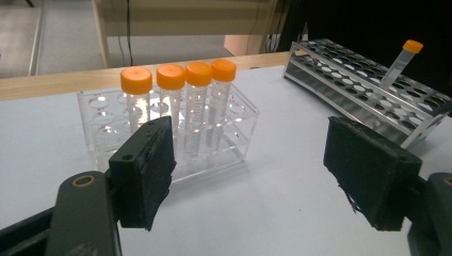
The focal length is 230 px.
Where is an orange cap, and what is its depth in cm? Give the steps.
Pixel: (135, 75)
Opposite edges: (120, 80), (151, 80)
Size in the image = 151 - 120 = 31 px
Real size: about 2.0 cm
Depth = focal length * real size / size in the image = 230 * 2.0 / 31 = 14.8 cm
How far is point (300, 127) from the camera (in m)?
0.348
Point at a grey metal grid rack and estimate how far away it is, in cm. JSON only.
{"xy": [402, 110], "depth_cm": 32.4}
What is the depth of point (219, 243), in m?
0.199
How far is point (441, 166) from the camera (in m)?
0.327
